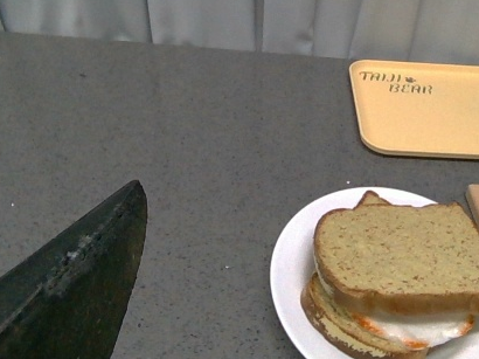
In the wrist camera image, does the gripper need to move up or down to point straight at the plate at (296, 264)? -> It has to go down to point at the plate at (296, 264).
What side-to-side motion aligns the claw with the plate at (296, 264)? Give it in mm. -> 8 mm left, approximately.
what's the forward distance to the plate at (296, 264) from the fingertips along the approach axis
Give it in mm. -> 194 mm ahead.
